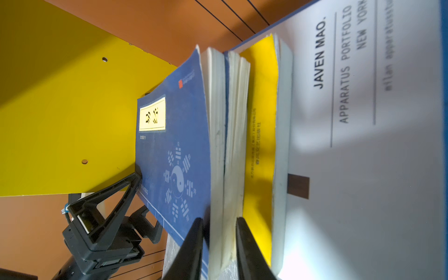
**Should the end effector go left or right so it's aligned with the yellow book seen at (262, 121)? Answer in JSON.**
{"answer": "right"}

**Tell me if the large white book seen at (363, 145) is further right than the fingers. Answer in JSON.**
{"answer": true}

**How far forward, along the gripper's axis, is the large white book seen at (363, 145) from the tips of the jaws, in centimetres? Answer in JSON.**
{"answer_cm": 0.6}

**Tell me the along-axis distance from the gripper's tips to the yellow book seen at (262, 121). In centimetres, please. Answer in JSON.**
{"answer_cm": 3.6}

